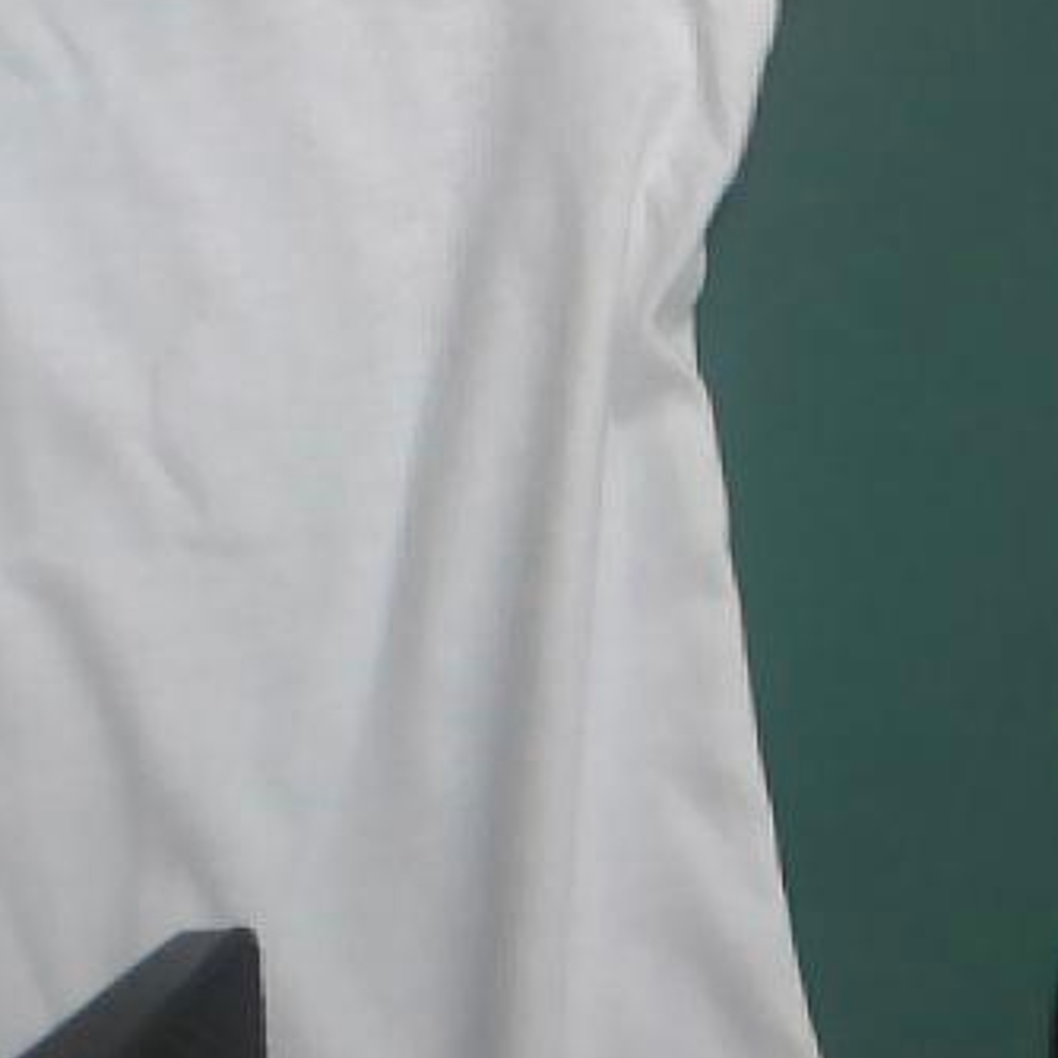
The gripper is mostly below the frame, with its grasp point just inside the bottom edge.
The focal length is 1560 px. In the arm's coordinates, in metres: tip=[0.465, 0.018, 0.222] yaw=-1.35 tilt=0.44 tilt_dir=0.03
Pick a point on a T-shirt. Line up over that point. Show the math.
T-shirt: at (178, 479)
Going straight down, the gripper lands at: (574, 889)
Error right in the image ~ -0.062 m
Error up in the image ~ 0.062 m
Image right, in the arm's axes = (cos(yaw), sin(yaw)) = (cos(-1.35), sin(-1.35)) = (0.219, -0.976)
Image up, in the arm's axes = (-sin(yaw), cos(yaw)) = (0.976, 0.219)
Move = error right * image right + error up * image up = -0.062 * (0.219, -0.976) + 0.062 * (0.976, 0.219) = (0.047, 0.074) m
New position = tip + move = (0.465, 0.018) + (0.047, 0.074) = (0.512, 0.092) m
Distance to move = sqrt(0.047**2 + 0.074**2) = 0.088 m
Lined up already (within 0.02 m)? 0.088 >= 0.02, so no
